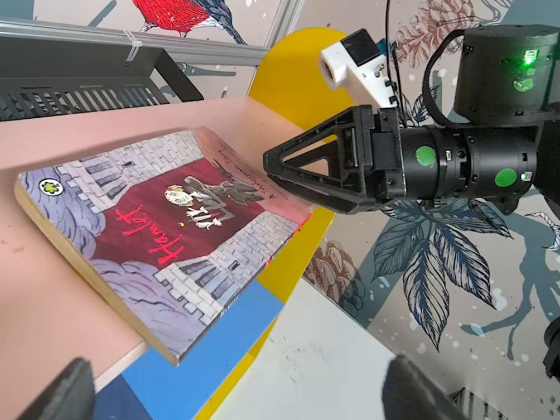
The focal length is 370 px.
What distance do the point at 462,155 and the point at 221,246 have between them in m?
0.198

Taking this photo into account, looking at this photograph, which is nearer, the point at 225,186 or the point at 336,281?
the point at 225,186

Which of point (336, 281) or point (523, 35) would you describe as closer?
point (523, 35)

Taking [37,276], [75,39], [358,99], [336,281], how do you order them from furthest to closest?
[336,281] → [75,39] → [358,99] → [37,276]

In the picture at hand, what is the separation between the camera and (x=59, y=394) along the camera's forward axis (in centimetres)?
8.0

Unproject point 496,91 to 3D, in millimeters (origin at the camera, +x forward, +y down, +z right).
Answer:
(280, -81, 153)

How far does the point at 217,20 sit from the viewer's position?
0.706m

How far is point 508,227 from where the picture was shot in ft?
2.567

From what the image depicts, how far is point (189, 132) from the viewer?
13.25 inches

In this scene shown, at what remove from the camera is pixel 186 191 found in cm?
26.9

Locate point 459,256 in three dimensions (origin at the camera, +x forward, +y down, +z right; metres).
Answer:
(0.843, 0.083, 0.362)

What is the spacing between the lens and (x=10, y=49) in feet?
1.230

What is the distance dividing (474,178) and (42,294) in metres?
0.300

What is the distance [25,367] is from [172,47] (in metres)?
0.535

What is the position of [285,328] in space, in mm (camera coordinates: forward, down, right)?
(825, 224, 4)

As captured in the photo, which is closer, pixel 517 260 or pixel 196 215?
pixel 196 215

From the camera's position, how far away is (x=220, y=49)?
700mm

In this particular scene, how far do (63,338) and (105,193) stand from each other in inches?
3.39

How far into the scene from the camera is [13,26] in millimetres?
370

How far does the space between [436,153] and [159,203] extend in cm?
21.2

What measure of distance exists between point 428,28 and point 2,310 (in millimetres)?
798

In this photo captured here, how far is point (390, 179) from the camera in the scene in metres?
0.282

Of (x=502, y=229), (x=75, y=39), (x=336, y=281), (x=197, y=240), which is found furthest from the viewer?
(x=336, y=281)
